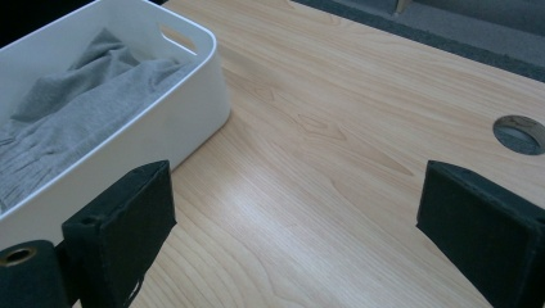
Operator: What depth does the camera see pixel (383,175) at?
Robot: Around 26.5 cm
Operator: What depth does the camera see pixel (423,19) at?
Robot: Around 133.1 cm
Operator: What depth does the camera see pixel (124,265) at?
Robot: Around 6.3 cm
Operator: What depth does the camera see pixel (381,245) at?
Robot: Around 23.0 cm
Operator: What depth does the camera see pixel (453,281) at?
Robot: Around 21.0 cm
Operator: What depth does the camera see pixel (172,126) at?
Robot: Around 24.6 cm
